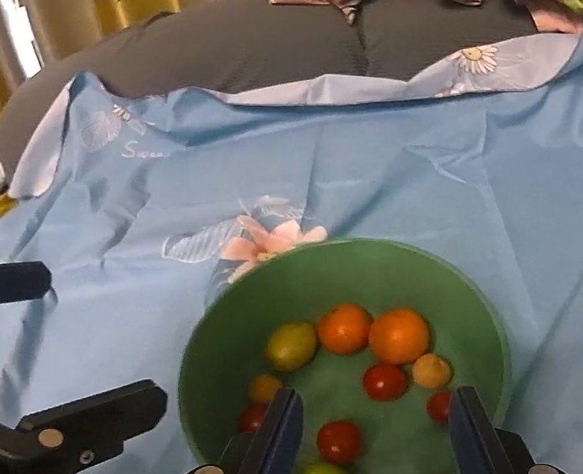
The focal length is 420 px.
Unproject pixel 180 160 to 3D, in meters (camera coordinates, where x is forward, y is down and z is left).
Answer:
(0.629, -0.121, 0.177)

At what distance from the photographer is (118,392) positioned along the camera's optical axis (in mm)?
114

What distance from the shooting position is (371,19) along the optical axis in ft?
1.885

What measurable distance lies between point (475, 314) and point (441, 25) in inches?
19.12

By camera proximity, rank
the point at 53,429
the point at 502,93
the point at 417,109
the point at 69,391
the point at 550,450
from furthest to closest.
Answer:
the point at 417,109 → the point at 502,93 → the point at 69,391 → the point at 550,450 → the point at 53,429

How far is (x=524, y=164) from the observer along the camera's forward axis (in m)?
0.451

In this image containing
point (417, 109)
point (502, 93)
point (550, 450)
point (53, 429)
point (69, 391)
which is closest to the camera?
point (53, 429)

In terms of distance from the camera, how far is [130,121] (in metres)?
0.659

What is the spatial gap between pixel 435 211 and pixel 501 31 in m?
0.347

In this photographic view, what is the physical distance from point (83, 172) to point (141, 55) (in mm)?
213

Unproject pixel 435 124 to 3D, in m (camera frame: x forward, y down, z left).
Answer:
(0.530, -0.158, -0.190)

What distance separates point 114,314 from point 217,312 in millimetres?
196

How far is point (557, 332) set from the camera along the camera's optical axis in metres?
0.279

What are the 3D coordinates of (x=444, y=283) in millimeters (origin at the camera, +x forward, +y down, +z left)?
(269, 31, -105)

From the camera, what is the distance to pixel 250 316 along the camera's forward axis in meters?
0.310

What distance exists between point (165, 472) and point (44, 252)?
0.411 m

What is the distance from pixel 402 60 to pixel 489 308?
0.463 meters

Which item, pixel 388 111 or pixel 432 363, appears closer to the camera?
pixel 432 363

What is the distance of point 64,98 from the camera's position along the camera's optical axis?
63.3cm

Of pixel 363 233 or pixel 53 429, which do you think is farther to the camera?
pixel 363 233

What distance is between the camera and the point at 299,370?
31.3 cm

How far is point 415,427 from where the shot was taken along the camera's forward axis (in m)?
0.255

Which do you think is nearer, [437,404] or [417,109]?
[437,404]
